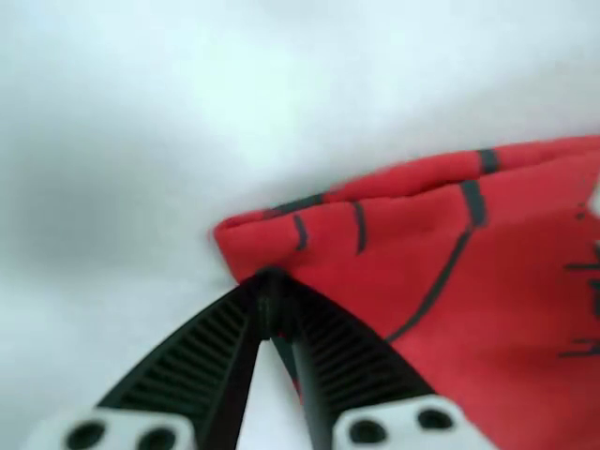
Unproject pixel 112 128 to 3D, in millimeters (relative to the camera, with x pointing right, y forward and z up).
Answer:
(-46, 105, 24)

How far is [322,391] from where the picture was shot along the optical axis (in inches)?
3.43

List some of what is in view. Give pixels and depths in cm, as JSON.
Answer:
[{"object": "red shirt", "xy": [450, 272], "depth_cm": 14.4}]

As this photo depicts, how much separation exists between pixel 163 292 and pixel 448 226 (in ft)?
0.300

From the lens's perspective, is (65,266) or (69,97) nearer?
(69,97)

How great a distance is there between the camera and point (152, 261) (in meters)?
0.125

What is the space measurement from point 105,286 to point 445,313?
114 mm

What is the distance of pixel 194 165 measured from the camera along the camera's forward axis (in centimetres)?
11.1

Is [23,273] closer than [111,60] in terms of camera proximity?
No

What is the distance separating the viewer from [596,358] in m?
0.160

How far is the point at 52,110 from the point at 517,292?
153mm

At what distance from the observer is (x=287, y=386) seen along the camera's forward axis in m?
0.159

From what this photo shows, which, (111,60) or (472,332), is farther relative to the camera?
(472,332)

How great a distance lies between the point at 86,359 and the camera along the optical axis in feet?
0.471

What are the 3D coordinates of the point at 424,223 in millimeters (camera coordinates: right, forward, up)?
(39, 134, 0)

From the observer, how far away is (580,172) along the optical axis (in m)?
0.126

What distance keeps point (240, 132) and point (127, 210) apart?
0.038 meters

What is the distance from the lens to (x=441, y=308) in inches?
5.95
